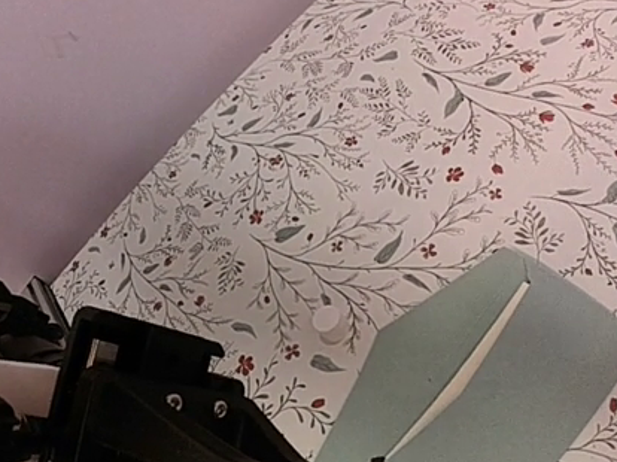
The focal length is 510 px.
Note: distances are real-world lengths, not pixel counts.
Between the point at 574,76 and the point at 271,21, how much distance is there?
0.50 metres

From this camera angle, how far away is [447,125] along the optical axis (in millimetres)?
475

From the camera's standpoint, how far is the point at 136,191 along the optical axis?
26.22 inches

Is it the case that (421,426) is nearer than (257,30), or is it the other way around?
(421,426)

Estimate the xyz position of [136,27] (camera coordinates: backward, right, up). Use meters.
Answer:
(-0.632, -0.232, 0.281)

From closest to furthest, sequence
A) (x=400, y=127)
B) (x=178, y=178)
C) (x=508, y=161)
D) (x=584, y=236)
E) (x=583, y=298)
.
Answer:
(x=583, y=298) → (x=584, y=236) → (x=508, y=161) → (x=400, y=127) → (x=178, y=178)

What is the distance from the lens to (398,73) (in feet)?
1.81

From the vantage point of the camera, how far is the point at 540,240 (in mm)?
369

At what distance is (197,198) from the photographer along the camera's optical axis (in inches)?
23.36

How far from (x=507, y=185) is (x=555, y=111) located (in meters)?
0.09

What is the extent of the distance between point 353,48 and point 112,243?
0.40 m

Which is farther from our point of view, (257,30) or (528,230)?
(257,30)

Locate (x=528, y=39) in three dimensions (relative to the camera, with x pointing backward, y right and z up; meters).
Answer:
(-0.489, 0.241, 0.203)

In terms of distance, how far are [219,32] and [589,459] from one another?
70.6 cm

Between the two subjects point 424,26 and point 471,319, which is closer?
point 471,319

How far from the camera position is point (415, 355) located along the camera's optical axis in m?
0.37

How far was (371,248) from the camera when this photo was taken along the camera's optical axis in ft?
1.44

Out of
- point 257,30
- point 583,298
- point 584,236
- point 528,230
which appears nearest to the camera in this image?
point 583,298

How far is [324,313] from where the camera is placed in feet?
1.40

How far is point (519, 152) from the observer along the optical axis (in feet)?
1.38

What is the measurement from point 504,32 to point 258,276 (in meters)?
0.38

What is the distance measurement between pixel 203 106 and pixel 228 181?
22.4 centimetres

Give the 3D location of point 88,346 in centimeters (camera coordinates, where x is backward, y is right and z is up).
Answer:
(-15.4, -7.2, -3.9)
